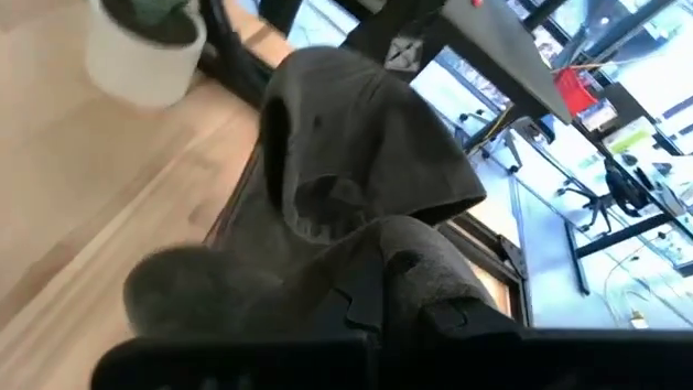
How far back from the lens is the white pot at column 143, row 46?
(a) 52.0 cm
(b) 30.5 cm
b
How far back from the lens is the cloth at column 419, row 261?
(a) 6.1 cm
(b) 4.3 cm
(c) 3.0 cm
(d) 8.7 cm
d
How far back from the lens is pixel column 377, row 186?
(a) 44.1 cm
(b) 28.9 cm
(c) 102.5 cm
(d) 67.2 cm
b
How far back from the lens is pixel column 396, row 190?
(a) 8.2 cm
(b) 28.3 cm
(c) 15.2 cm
b
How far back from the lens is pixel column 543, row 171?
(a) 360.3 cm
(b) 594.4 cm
a
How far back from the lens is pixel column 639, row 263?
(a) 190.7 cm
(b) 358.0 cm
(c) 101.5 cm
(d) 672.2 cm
b
